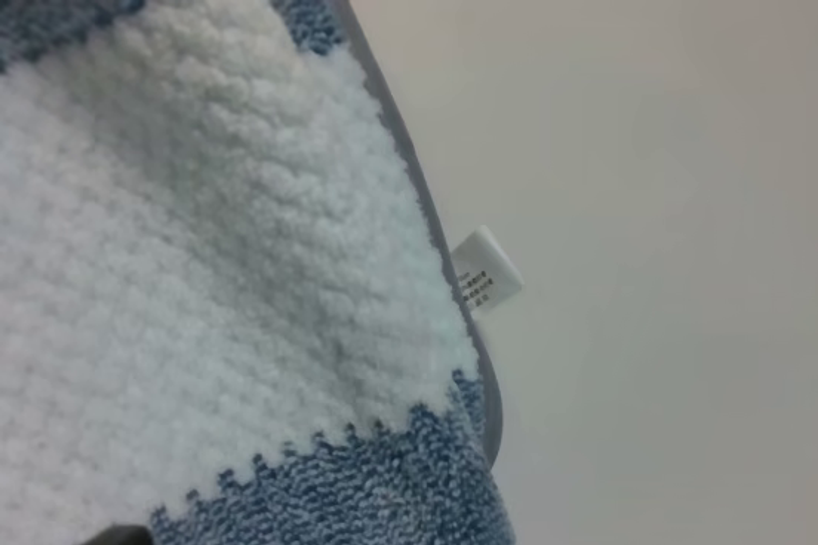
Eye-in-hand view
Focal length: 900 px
In the robot's view, is the white label seen at [489, 277] wider than 30 mm?
No.
Horizontal centring check: should the towel seen at [239, 359] move left or right, with the camera held still?
right
In the frame, which way do you look from the towel seen at [239, 359] to find the white label seen at [489, 277]: down or up?
up
Using the white label seen at [489, 277] as the anchor, say whether the towel seen at [239, 359] is right or left of it in the image.
left
